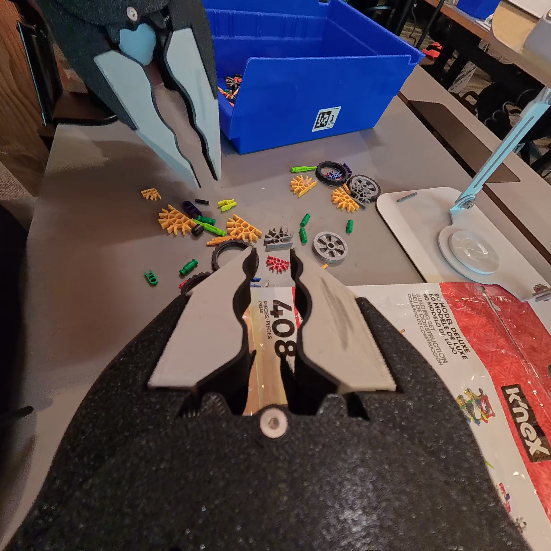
Need to know the nearer one: the white base plate @ (417, 226) or the printed booklet @ (465, 351).
The printed booklet
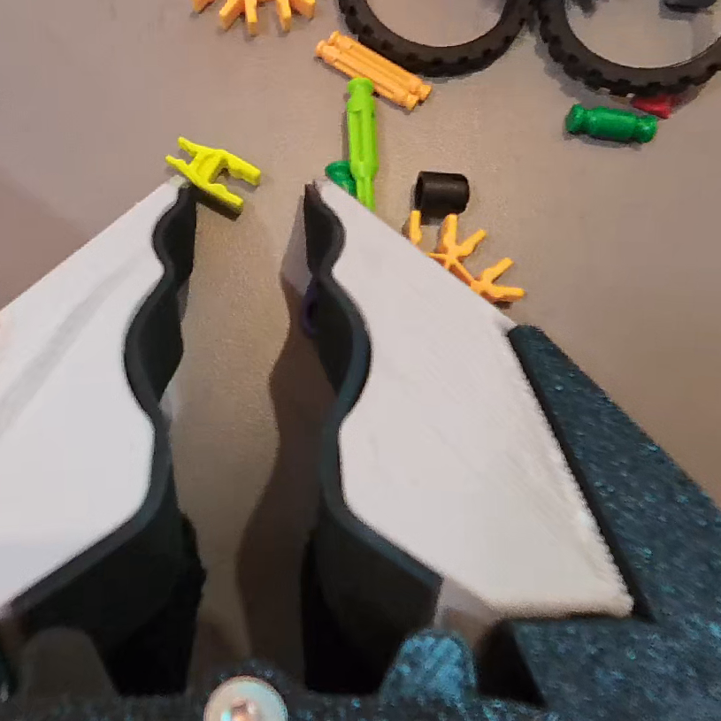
Need to know the nearer one: the small yellow connector @ (211, 165) or pixel (416, 402).
Pixel (416, 402)
